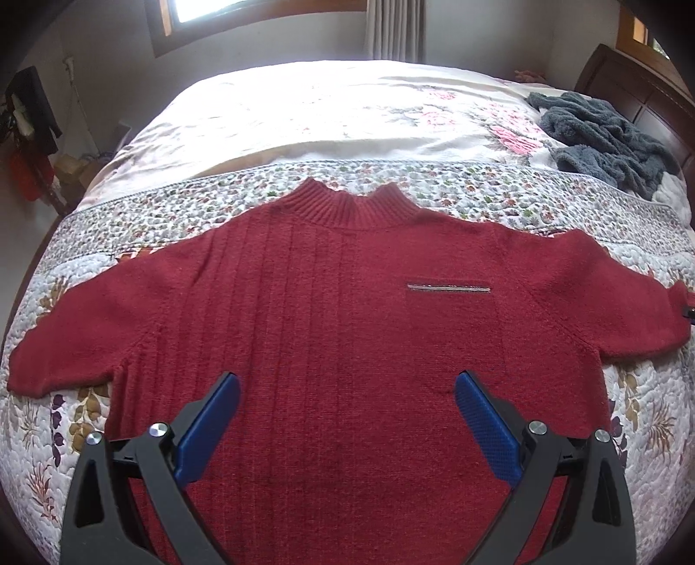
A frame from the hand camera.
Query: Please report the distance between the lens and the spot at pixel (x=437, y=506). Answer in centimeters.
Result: 13.8 centimeters
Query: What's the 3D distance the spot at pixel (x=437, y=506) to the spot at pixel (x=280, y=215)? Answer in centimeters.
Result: 31.9 centimeters
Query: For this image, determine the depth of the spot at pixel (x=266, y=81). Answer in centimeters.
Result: 66.4 centimeters
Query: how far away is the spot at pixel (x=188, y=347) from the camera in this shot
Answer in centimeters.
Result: 20.6 centimeters
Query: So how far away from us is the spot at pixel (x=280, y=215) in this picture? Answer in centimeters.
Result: 29.1 centimeters
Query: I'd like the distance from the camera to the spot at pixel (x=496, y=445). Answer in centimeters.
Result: 7.0 centimeters
